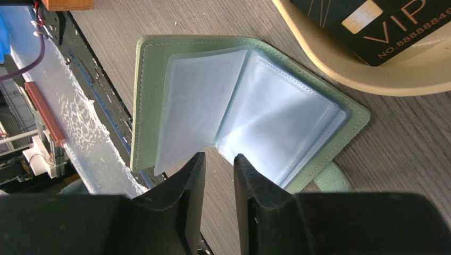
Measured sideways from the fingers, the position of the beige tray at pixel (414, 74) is 2.8 in to the right.
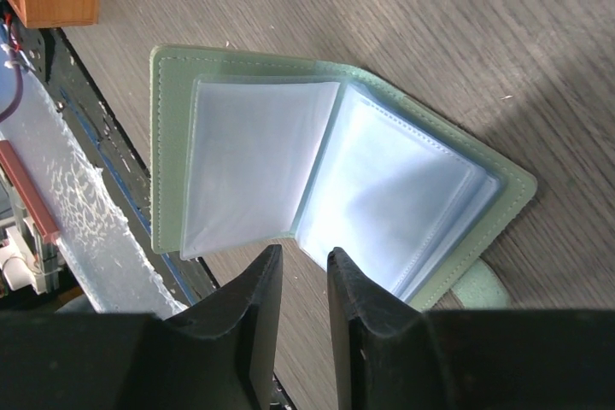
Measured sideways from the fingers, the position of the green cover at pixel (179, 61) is 1.5 in to the left.
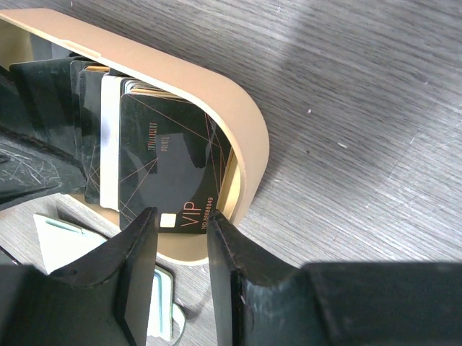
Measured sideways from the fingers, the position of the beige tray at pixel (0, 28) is 4.2 in to the left.
